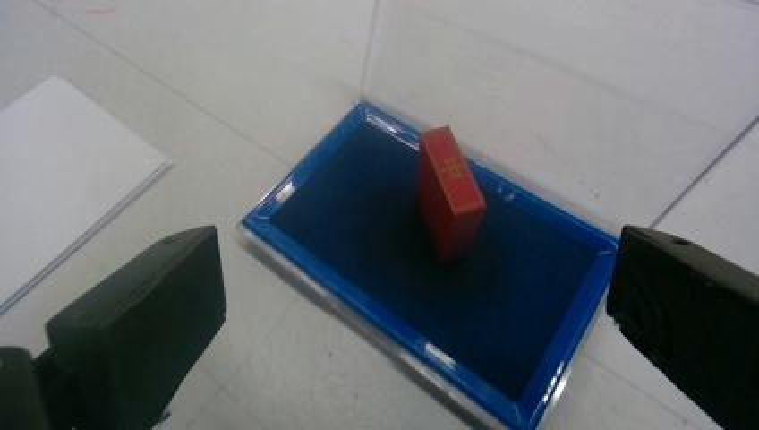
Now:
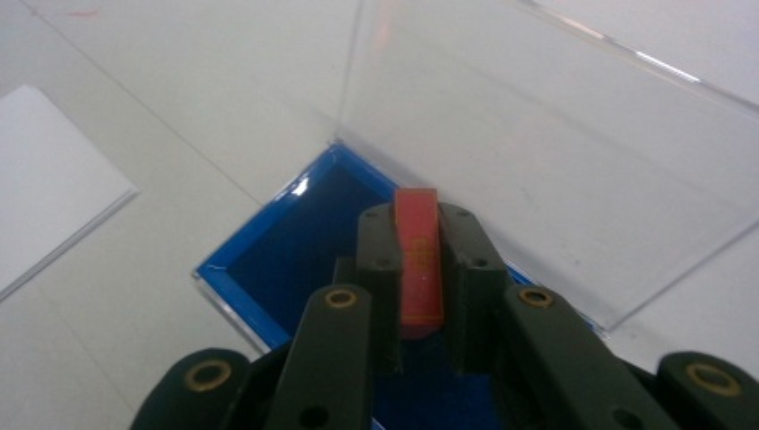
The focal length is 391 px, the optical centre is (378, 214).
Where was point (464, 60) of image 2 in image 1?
[470, 26]
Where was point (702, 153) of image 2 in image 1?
[702, 92]
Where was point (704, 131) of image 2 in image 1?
[702, 73]
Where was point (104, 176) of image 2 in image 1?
[138, 152]
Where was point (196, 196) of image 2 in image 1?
[228, 163]
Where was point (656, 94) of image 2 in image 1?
[653, 44]
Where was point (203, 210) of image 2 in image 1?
[237, 175]
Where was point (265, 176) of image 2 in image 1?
[293, 141]
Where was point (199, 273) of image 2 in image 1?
[244, 225]
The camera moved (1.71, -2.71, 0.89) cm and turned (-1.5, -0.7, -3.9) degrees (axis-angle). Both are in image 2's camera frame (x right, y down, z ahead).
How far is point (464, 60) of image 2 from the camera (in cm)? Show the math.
In image 1: (470, 26)
Lens distortion: small
Corrected for the turn = (470, 26) rotated by (1.5, 0.7, 3.9) degrees = (489, 20)
Parallax in y = 20 - 60 = -40 px
Pixels from centre = 20 - 214 = -194 px
Depth = (focal length · move down - pixels from centre · move ahead) / parallax = (391 · (-2.71) - (-194) · 0.89) / (-40) = (-1059.61 - (-172.66)) / (-40) = -886.95 / (-40) = 22.2 cm
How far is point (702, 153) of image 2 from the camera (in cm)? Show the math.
In image 1: (702, 92)
Lens distortion: small
Corrected for the turn = (702, 92) rotated by (1.5, 0.7, 3.9) degrees = (721, 102)
Parallax in y = 102 - 153 = -51 px
Pixels from centre = 102 - 214 = -112 px
Depth = (focal length · move down - pixels from centre · move ahead) / parallax = (391 · (-2.71) - (-112) · 0.89) / (-51) = (-1059.61 - (-99.68)) / (-51) = -959.93 / (-51) = 18.8 cm
